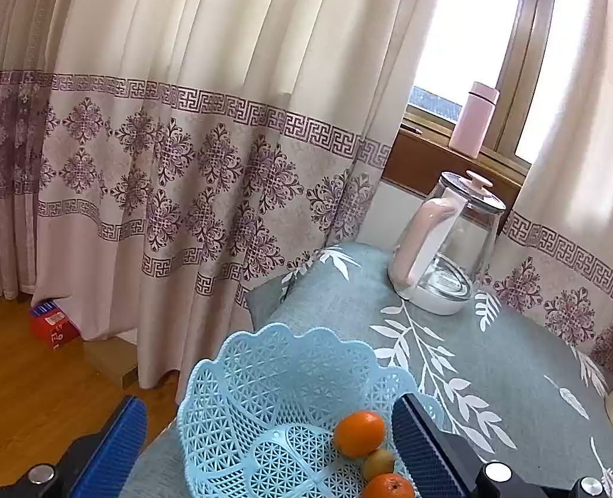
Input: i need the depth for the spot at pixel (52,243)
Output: About 38.2 in.
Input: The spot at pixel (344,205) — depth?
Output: Somewhere near 29.2 in.
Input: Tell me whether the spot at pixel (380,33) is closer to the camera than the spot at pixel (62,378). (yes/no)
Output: Yes
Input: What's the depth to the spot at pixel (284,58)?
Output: Around 25.7 in.
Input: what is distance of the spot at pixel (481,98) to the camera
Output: 24.7 in or so.
